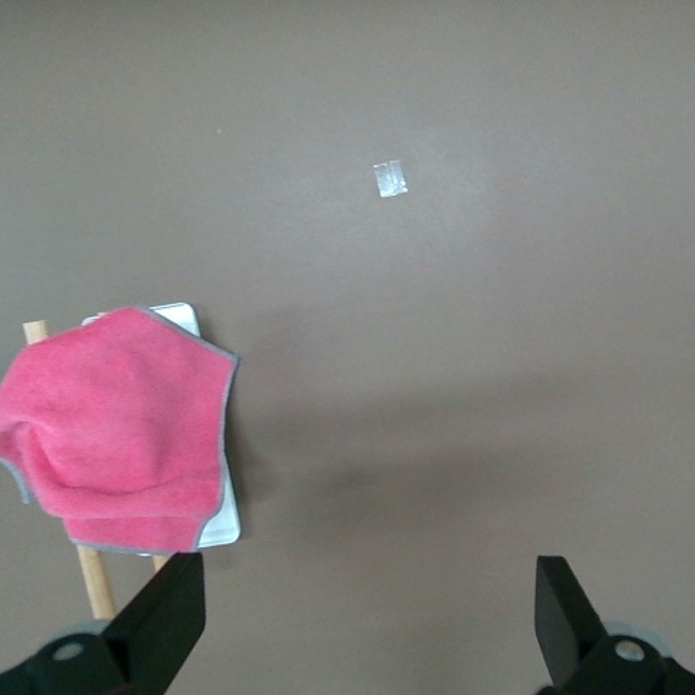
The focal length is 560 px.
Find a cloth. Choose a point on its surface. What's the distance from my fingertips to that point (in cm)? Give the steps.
Where the fingertips would meet: pixel (373, 565), depth ≈ 16.4 cm
Cloth: pixel (103, 419), depth ≈ 41.2 cm
Ahead = object depth - fingertip depth = 41.2 - 16.4 = 24.8 cm
Right of the fingertips ≈ -21.5 cm
Down from the fingertips ≈ -1.4 cm
Distance = √(ahead² + right² + down²) = √(24.8² + (-21.5)² + (-1.4)²) = 32.9 cm
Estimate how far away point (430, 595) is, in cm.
56.5
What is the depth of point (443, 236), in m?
0.52
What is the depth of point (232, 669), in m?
0.57
